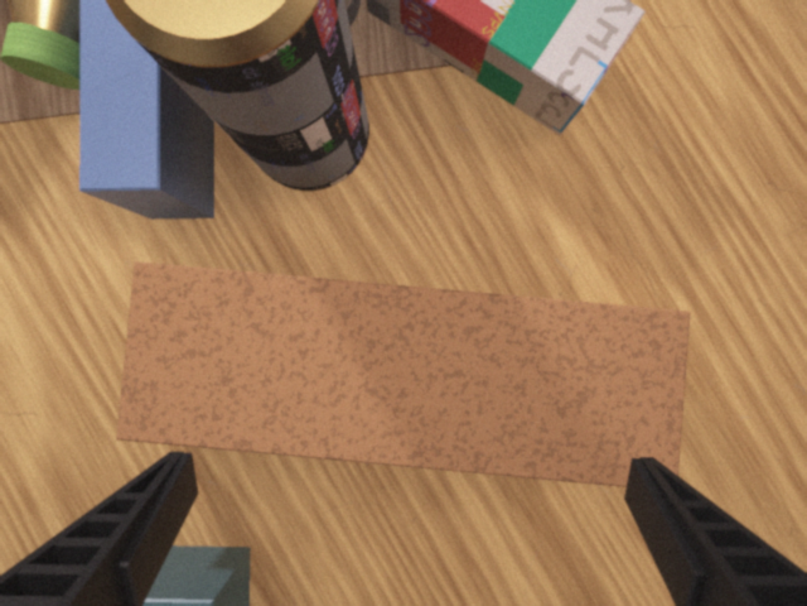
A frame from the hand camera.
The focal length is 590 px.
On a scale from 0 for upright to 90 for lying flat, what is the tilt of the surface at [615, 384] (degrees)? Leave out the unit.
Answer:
90
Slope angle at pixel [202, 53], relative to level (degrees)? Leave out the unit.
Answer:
45
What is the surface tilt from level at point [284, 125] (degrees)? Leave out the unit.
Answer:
90
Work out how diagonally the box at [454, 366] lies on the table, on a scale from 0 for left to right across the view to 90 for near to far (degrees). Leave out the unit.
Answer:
5
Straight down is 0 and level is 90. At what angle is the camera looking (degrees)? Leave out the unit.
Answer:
2
